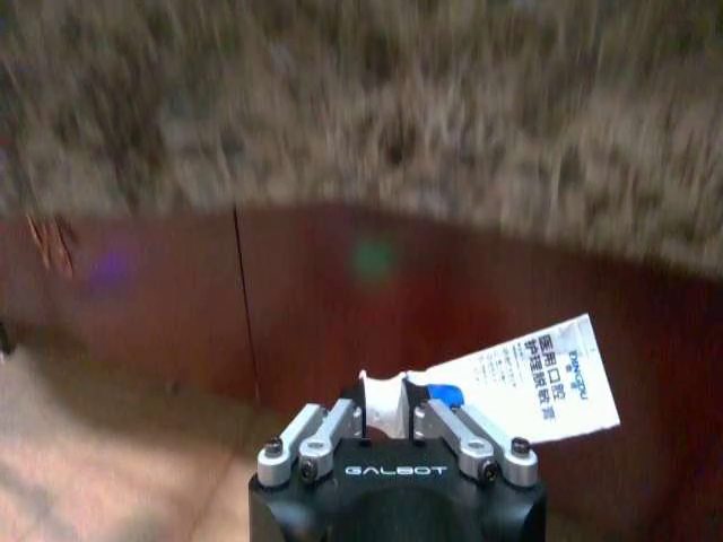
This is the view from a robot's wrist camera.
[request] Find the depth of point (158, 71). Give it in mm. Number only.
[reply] 342
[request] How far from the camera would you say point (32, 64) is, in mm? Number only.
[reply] 317
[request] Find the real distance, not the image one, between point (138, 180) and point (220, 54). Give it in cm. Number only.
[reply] 13.8
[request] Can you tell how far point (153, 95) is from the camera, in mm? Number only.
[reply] 351
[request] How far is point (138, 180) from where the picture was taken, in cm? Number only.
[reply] 38.8
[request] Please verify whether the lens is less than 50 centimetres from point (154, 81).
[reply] Yes
